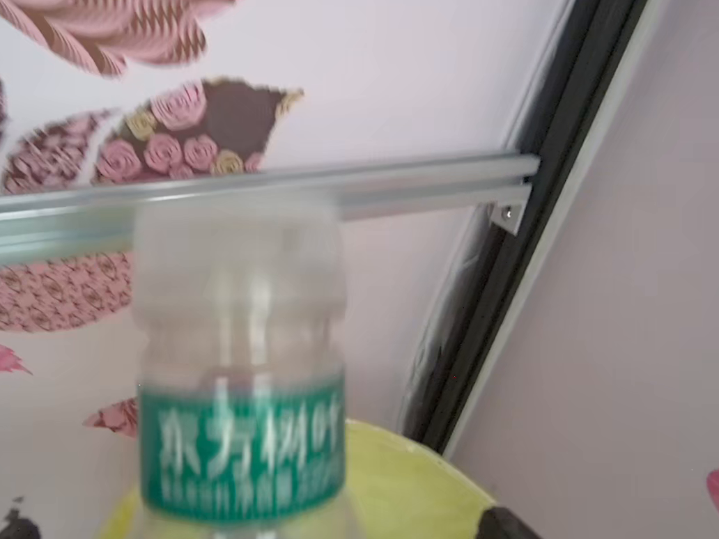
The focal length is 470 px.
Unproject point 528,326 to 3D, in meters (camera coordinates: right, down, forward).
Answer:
(0.145, 0.048, 0.470)

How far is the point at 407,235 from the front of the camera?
0.44 m

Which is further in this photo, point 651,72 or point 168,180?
point 651,72

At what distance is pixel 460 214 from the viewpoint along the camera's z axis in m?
0.45

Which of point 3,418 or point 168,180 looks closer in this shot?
point 168,180

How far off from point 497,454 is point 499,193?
0.27 m

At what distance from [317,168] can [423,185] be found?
0.07 m

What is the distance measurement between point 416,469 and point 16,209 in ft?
0.95

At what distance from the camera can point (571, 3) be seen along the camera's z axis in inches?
14.23

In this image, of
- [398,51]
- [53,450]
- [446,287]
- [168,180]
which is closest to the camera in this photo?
[168,180]

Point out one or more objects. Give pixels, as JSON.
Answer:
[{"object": "clear green-labelled bottle", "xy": [237, 444]}]

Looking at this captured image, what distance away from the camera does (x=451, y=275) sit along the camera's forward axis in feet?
1.61

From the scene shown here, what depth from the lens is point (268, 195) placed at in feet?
0.96

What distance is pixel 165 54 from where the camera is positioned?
25.0 centimetres

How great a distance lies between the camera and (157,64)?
250mm

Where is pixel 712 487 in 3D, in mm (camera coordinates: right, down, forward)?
(218, 132, 358)

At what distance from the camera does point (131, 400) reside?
0.39 m

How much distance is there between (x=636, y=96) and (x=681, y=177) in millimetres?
60
